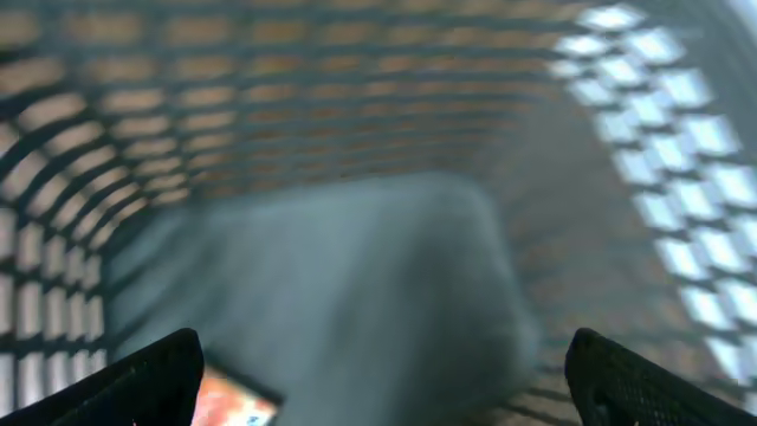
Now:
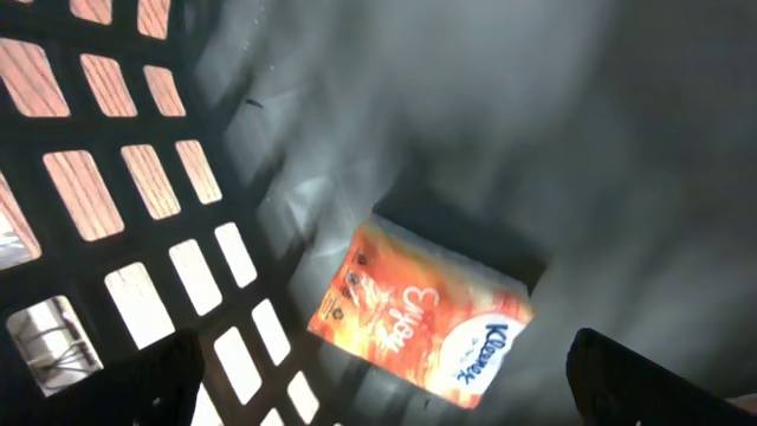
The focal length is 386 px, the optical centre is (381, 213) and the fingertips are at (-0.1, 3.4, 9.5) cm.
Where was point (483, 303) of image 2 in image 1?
[248, 407]
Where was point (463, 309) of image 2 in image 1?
[236, 408]
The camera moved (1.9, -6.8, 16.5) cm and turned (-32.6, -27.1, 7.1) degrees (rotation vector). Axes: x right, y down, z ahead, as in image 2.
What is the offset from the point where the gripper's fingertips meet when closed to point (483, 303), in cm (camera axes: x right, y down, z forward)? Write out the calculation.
Match in image 1: (248, 407)
Lens distortion: small
Without the rotation = (248, 407) rotated by (32.6, 27.1, -7.1) degrees = (453, 169)
Shift in y = 169 - 303 = -134 px
Pixels from centre = 169 - 213 = -44 px
Depth = (focal length * move down - pixels from centre * move ahead) / shift = (386 * (-6.8) - (-44) * 16.5) / (-134) = (-2624.8 - (-726)) / (-134) = -1898.8 / (-134) = 14.2 cm
Right of the camera = (x - centre x) * depth / focal length = (483 - 381) * 14.2 / 386 = 3.8 cm
Down from the camera = (y - centre y) * depth / focal length = (303 - 213) * 14.2 / 386 = 3.3 cm
Offset = (right, down, depth) - fingertips = (3.8, 3.3, 14.2) - (-0.1, 3.4, 9.5) = (3.9, -0.1, 4.7) cm
If I closed now, would that point be between the fingertips? no
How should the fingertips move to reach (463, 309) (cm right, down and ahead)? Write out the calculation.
Match in image 1: (236, 408)
Lens distortion: small
Without the rotation = (236, 408) rotated by (32.6, 27.1, -7.1) degrees = (443, 171)
Shift in y = 171 - 309 = -138 px
Pixels from centre = 171 - 213 = -42 px
Depth = (focal length * move down - pixels from centre * move ahead) / shift = (386 * (-6.8) - (-42) * 16.5) / (-138) = (-2624.8 - (-693)) / (-138) = -1931.8 / (-138) = 14.0 cm
Right of the camera = (x - centre x) * depth / focal length = (463 - 381) * 14.0 / 386 = 3.0 cm
Down from the camera = (y - centre y) * depth / focal length = (309 - 213) * 14.0 / 386 = 3.5 cm
Offset = (right, down, depth) - fingertips = (3.0, 3.5, 14.0) - (-0.1, 3.4, 9.5) = (3.1, 0.1, 4.5) cm
If I closed now, would that point be between the fingertips? no
